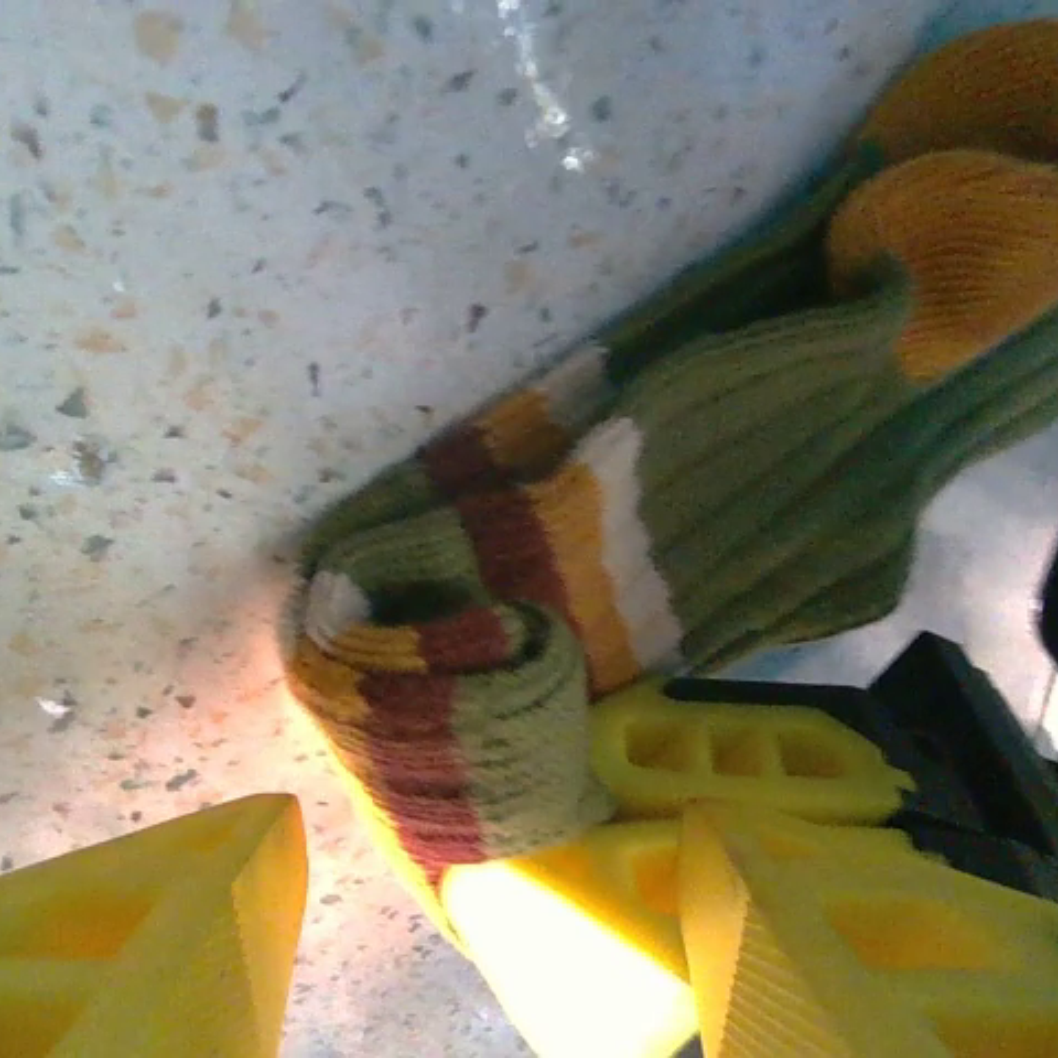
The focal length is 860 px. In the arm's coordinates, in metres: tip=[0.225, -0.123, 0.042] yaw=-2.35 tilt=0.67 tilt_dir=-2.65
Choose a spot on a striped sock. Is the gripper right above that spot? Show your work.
Striped sock: pixel (435, 695)
Where the gripper would land: (416, 755)
Error right in the image ≈ 0.004 m
Error up in the image ≈ 0.008 m
Image right, in the arm's axes = (cos(yaw), sin(yaw)) = (cos(-2.35), sin(-2.35)) = (-0.703, -0.711)
Image up, in the arm's axes = (-sin(yaw), cos(yaw)) = (0.711, -0.703)
Move = error right × image right + error up × image up = 0.004 × (-0.703, -0.711) + 0.008 × (0.711, -0.703) = (0.003, -0.008) m
Target = tip + move = (0.225, -0.123) + (0.003, -0.008) = (0.228, -0.131) m
Distance to move = √(0.003² + (-0.008)²) = 0.009 m
Lined up (within 0.02 m)? 0.009 < 0.02, so yes
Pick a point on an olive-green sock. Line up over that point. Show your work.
Olive-green sock: pixel (765, 441)
Where the gripper would land: (416, 755)
Error right in the image ≈ 0.067 m
Error up in the image ≈ 0.015 m
Image right, in the arm's axes = (cos(yaw), sin(yaw)) = (cos(-2.35), sin(-2.35)) = (-0.703, -0.711)
Image up, in the arm's axes = (-sin(yaw), cos(yaw)) = (0.711, -0.703)
Move = error right × image right + error up × image up = 0.067 × (-0.703, -0.711) + 0.015 × (0.711, -0.703) = (-0.036, -0.058) m
Target = tip + move = (0.225, -0.123) + (-0.036, -0.058) = (0.189, -0.181) m
Distance to move = √((-0.036)² + (-0.058)²) = 0.068 m
Lined up before the move (within 0.02 m)? 0.068 ≥ 0.02, so no
